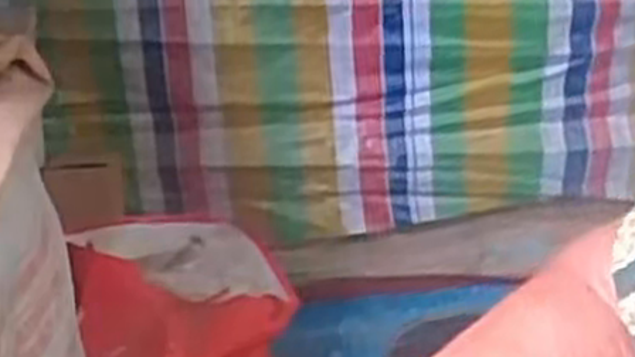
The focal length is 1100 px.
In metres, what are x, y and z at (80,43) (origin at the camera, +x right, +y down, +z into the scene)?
(-0.275, -0.157, 1.252)

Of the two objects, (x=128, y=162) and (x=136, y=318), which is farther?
(x=128, y=162)

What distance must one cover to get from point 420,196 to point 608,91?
0.252 metres

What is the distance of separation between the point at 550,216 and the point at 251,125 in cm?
41.6

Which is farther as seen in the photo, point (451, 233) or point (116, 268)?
point (451, 233)

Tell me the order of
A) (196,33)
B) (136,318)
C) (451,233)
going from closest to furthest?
(136,318) < (196,33) < (451,233)

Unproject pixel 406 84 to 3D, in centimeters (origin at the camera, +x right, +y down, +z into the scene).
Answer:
(10.3, -11.1, 131.6)

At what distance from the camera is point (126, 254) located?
3.934 ft

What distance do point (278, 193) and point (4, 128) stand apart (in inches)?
21.85

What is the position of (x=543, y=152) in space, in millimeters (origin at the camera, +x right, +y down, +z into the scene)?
(268, -32, 1352)

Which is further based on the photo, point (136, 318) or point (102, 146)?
point (102, 146)

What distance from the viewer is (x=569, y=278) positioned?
13.26 inches

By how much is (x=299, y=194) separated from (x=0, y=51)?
503 millimetres

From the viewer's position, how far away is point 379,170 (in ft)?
4.407

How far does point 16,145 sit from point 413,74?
2.016ft

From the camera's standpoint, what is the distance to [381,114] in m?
1.312

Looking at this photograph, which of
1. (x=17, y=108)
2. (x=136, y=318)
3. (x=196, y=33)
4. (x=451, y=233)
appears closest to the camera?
(x=17, y=108)

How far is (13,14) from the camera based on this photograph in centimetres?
124.1

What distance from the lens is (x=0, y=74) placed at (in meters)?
0.902

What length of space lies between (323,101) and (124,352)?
0.393 m

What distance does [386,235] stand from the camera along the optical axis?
1.413 metres

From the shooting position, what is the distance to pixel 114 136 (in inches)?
51.17

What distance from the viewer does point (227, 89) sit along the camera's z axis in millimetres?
1299
